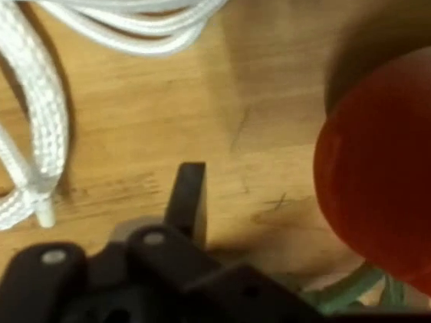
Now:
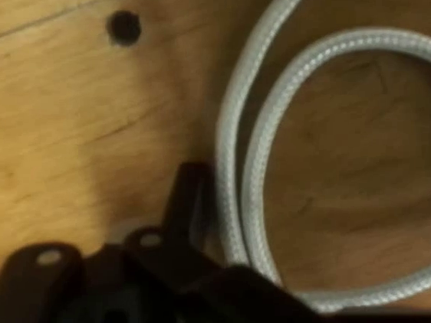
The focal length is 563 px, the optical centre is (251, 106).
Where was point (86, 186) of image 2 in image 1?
out of view
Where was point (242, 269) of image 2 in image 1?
on the gripper
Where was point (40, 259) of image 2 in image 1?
on the gripper
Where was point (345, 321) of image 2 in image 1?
on the gripper
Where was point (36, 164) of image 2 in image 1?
out of view
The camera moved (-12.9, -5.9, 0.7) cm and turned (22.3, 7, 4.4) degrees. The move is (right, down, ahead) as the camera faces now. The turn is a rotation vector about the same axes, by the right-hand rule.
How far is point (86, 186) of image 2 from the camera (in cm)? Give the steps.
Match in image 1: out of view, so can't triangulate
Depth ≈ 16.0 cm
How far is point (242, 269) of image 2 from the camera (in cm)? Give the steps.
Match in image 1: it moves with the camera, so can't triangulate
Depth ≈ 9.8 cm
